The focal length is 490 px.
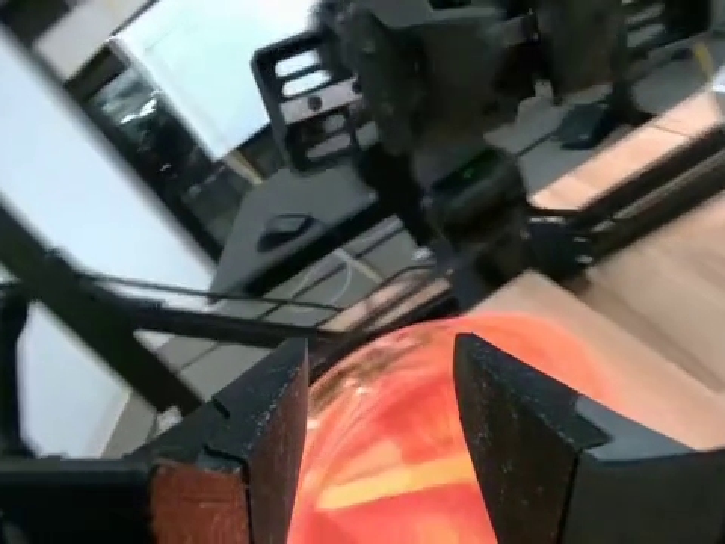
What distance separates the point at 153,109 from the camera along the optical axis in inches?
116.24

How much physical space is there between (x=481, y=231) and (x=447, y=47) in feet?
0.981

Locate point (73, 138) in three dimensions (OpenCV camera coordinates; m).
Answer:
(-1.728, -0.798, 2.826)

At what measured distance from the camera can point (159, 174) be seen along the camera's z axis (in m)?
3.137

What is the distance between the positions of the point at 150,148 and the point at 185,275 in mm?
845

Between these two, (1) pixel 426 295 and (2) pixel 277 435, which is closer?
(2) pixel 277 435

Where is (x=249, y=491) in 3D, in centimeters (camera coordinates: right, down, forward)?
(-1.4, 2.7, 6.0)

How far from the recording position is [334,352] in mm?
486

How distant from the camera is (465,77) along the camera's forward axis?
0.571 ft

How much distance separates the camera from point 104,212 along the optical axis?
2.881 metres

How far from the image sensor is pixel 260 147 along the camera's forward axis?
9.752 ft

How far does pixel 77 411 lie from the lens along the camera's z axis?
8.347 ft

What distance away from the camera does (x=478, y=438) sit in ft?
0.300

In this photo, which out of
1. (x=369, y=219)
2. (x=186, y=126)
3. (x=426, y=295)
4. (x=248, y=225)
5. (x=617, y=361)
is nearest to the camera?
(x=617, y=361)

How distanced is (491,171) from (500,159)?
1.4cm

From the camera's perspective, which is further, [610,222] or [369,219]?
[369,219]

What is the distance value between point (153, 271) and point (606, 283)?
302.6 cm
